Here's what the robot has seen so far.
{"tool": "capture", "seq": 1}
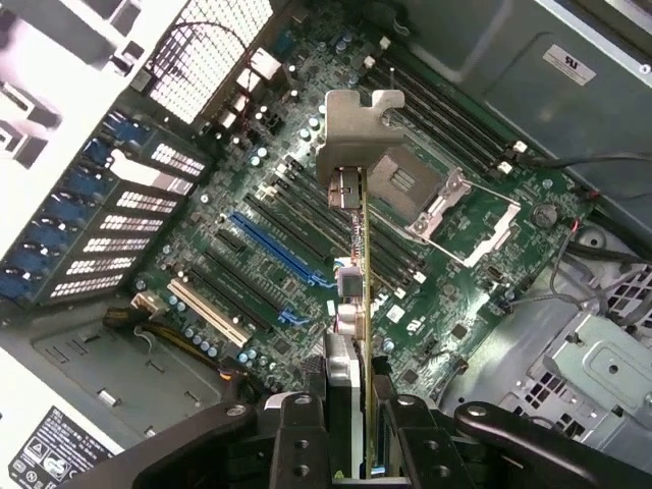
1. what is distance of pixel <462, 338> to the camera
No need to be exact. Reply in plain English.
Its depth is about 35 cm.
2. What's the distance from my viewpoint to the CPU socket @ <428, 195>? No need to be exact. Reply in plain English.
The CPU socket @ <428, 195> sits about 35 cm away.
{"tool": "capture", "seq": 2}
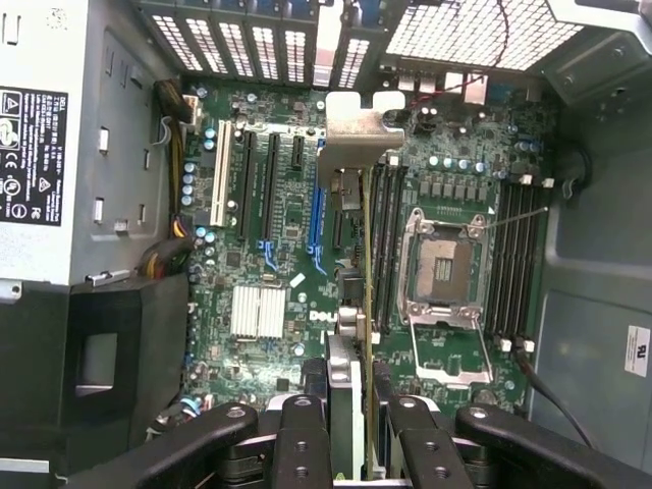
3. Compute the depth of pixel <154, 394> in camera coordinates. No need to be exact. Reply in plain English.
Around 27 cm.
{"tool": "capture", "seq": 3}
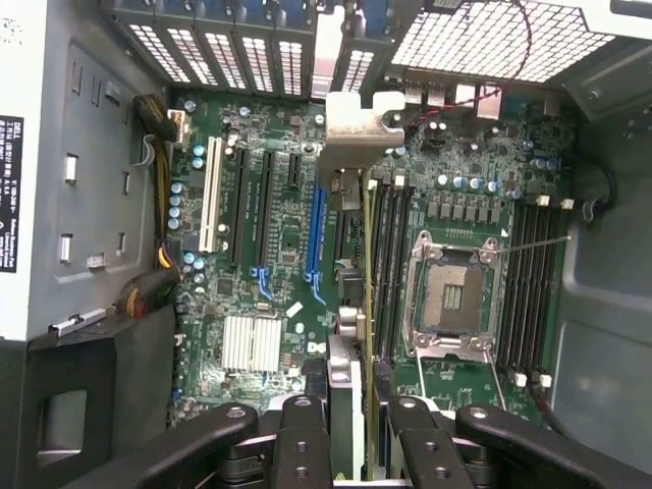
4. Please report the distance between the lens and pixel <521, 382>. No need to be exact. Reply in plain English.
Close to 32 cm.
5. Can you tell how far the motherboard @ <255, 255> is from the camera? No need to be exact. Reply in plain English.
Its depth is about 31 cm.
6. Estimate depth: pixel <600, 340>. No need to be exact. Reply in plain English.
It's about 29 cm away.
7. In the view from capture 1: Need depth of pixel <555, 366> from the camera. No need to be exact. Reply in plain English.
About 27 cm.
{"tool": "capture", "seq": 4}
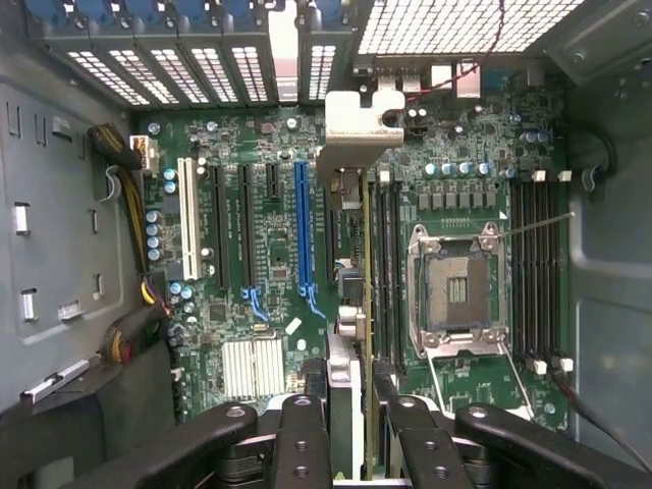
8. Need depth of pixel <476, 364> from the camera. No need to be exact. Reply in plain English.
Close to 31 cm.
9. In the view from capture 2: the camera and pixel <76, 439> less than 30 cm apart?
yes
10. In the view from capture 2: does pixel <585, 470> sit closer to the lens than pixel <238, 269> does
yes
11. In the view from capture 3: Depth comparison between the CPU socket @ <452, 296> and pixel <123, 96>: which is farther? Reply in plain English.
The CPU socket @ <452, 296> is more distant.
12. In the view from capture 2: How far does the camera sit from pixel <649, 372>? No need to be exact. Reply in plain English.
About 24 cm from the camera.
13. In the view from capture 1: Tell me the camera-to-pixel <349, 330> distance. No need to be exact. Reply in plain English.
The camera is 16 cm from pixel <349, 330>.
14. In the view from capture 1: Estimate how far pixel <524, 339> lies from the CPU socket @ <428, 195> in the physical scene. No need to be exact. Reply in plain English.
Close to 16 cm.
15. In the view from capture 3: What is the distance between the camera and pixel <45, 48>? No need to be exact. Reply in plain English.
Depth: 17 cm.
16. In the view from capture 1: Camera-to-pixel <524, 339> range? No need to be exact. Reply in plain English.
Approximately 36 cm.
